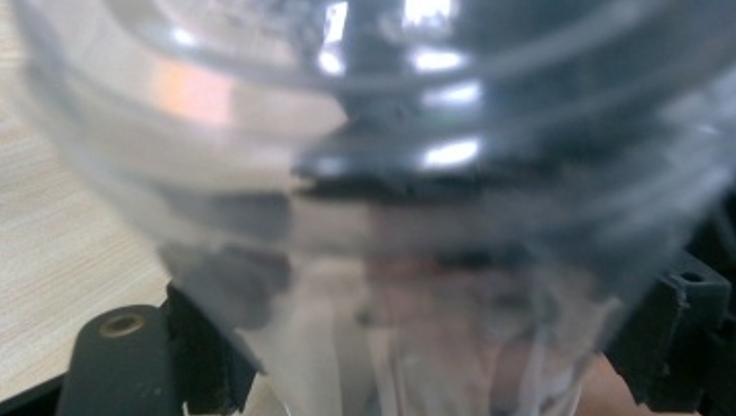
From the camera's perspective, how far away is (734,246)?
125 millimetres

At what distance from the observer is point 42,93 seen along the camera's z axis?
0.719ft

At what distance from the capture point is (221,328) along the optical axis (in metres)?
0.075

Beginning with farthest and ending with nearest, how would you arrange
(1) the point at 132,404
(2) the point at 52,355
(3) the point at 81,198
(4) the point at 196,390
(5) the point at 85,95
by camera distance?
1. (5) the point at 85,95
2. (3) the point at 81,198
3. (2) the point at 52,355
4. (4) the point at 196,390
5. (1) the point at 132,404

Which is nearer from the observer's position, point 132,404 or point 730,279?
point 132,404

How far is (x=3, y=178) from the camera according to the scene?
0.186 m

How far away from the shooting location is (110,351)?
0.211 feet

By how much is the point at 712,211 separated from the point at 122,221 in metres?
0.239

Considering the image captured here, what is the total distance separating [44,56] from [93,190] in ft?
0.259

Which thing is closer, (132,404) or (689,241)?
(132,404)

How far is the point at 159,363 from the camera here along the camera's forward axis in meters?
0.063

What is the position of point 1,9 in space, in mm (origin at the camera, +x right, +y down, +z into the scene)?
(-183, -99, 226)

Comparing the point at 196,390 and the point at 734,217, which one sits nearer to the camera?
the point at 196,390

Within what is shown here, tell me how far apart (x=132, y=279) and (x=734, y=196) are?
23.4 centimetres

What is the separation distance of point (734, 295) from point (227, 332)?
14.0cm

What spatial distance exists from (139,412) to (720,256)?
0.149 meters

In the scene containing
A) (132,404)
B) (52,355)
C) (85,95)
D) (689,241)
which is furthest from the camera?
(85,95)

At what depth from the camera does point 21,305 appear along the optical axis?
0.169 m

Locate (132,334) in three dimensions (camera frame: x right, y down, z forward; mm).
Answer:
(-35, 19, 68)

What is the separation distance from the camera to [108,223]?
0.212 metres

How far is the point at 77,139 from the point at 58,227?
0.170ft

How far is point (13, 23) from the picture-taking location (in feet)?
0.745

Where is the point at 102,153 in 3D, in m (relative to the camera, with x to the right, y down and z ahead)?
(-0.131, -0.027, 0.223)
